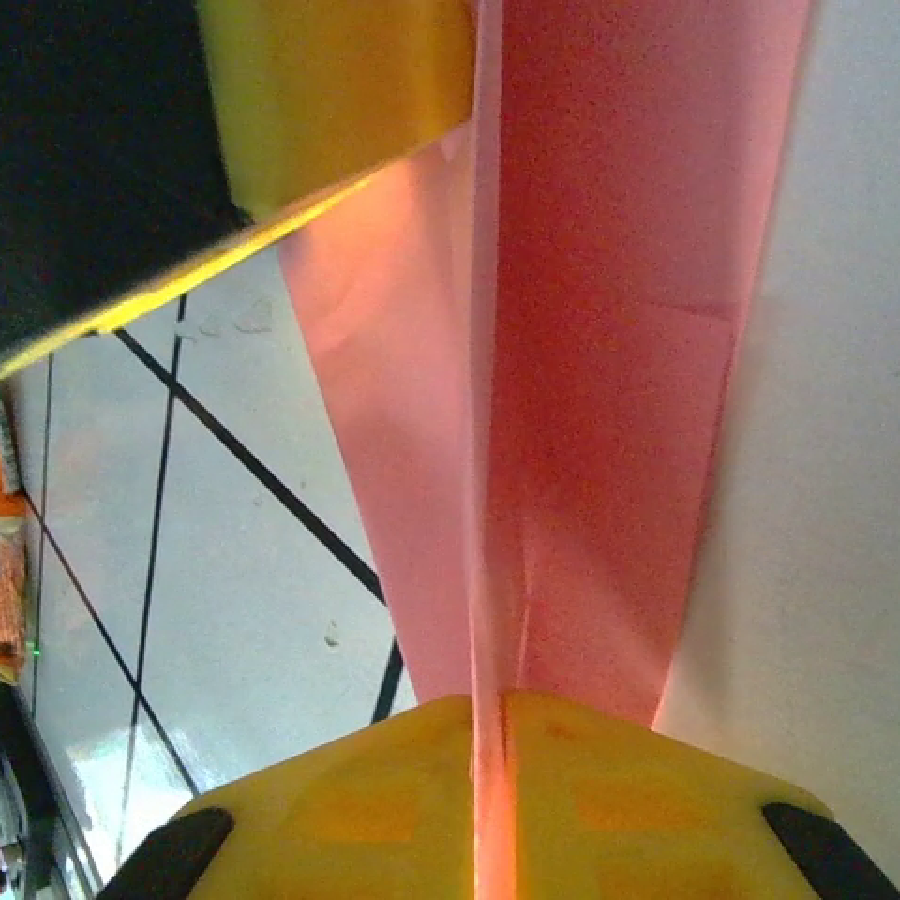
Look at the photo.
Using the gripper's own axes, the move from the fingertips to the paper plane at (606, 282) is 1.4 cm to the right, 5.2 cm up and 2.0 cm forward.
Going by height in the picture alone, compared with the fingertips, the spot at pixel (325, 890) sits lower.
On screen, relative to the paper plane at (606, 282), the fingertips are lower.
